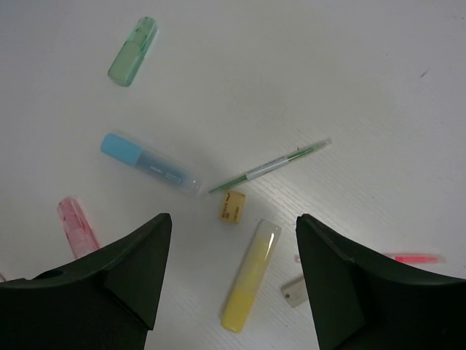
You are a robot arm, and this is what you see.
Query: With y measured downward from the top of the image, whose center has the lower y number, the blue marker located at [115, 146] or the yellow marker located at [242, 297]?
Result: the blue marker
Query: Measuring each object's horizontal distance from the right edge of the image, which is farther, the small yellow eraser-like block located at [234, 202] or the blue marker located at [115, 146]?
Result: the blue marker
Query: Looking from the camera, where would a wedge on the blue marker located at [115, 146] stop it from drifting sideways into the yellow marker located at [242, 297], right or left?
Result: right
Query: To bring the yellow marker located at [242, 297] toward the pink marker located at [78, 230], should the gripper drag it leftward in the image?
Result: yes
